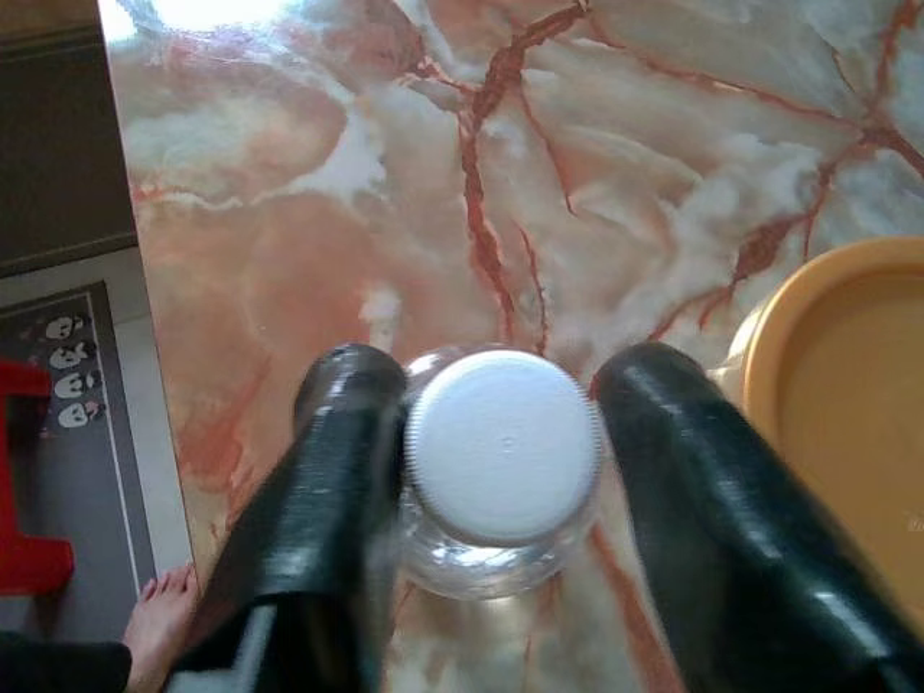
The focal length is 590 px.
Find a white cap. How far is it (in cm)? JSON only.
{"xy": [501, 446], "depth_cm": 8.7}
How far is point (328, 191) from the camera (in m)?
0.250
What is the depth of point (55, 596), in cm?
84.1
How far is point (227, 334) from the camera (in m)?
0.228
